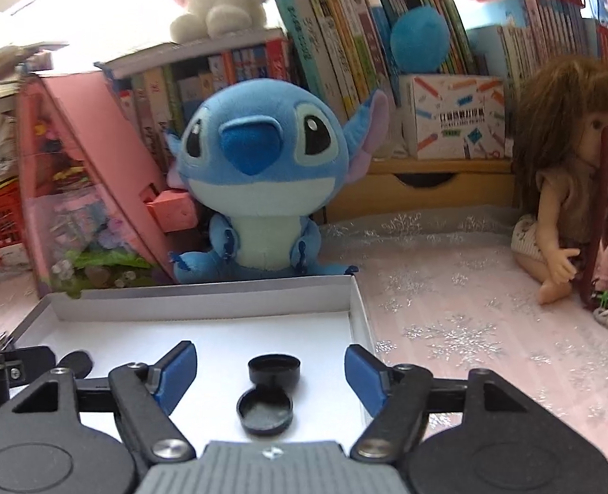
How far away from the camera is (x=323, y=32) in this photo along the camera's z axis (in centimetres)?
36.5

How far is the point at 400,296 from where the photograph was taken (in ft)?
0.964

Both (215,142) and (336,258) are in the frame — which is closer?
(215,142)

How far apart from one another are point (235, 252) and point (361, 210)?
0.524 ft

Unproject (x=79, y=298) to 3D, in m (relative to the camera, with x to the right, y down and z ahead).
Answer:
(-0.217, 0.048, 0.286)

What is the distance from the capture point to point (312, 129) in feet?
0.863

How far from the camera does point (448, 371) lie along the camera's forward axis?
0.706ft

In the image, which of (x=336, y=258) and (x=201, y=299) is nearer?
(x=201, y=299)

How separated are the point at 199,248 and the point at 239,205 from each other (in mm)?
83

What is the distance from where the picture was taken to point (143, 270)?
0.310 meters

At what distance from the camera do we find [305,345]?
250 millimetres

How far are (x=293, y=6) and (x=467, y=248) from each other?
0.335m

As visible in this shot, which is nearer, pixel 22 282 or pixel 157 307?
pixel 157 307

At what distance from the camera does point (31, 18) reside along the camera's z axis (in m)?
0.431

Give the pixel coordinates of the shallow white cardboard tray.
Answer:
(204, 300)

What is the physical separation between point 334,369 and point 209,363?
0.091 m

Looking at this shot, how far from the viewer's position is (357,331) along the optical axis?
24.1cm

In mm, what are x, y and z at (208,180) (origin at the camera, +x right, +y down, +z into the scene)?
(-76, -54, 271)
